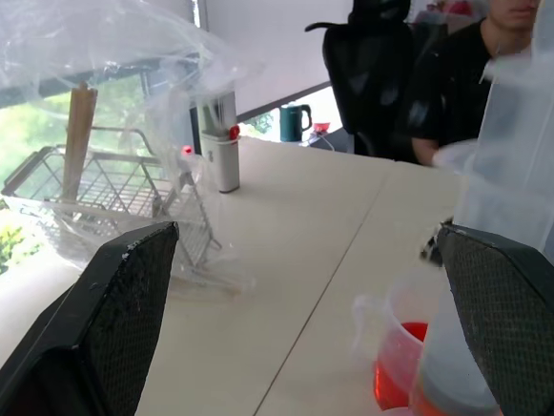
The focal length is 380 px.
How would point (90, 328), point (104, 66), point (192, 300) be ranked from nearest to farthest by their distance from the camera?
point (90, 328), point (104, 66), point (192, 300)

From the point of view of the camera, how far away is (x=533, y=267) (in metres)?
0.071

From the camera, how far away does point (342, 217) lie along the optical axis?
0.604 m

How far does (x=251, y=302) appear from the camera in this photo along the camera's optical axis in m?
0.439

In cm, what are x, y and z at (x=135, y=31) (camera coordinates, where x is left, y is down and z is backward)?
(13.5, -17.0, -35.4)

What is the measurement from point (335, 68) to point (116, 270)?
1.205 metres

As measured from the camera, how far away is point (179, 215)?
40.4 centimetres

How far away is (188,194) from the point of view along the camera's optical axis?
416 mm

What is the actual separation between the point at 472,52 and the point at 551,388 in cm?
107.5

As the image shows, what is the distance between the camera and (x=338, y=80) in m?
1.182

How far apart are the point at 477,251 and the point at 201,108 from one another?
0.597 meters

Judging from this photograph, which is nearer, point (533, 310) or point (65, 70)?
point (533, 310)

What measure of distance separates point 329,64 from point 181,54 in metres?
0.896

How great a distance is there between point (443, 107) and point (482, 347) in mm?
1022

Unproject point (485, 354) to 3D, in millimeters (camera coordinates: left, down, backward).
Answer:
(-45, 31, -80)

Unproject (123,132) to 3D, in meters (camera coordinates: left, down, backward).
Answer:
(0.160, -0.079, -0.386)

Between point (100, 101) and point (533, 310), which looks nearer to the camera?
point (533, 310)

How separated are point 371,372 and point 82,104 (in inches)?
15.56

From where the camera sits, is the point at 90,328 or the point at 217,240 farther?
the point at 217,240

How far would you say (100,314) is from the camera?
0.061 meters

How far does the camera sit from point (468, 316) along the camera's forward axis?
0.087 m

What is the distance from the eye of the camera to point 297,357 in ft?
1.225

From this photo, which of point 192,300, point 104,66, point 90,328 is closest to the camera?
point 90,328
